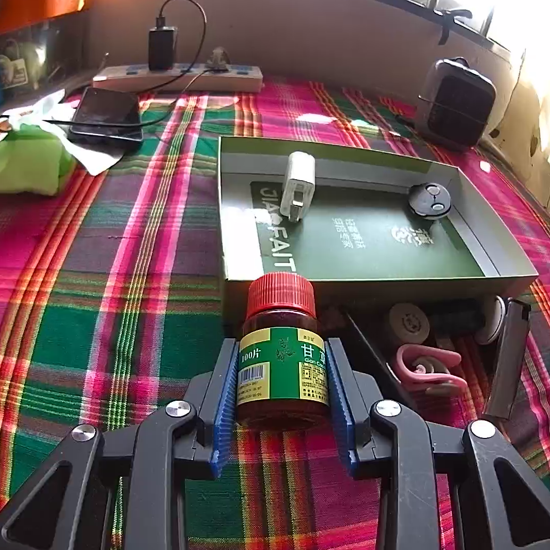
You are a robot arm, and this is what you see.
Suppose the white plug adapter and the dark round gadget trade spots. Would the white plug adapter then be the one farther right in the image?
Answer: yes
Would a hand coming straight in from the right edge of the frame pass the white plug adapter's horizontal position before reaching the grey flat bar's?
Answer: no
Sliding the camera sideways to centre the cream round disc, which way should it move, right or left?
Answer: right
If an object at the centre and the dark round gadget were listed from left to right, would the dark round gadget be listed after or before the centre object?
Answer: after
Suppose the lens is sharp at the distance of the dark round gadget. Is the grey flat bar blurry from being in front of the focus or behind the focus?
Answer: in front of the focus
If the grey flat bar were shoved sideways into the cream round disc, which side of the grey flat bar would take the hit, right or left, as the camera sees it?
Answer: left
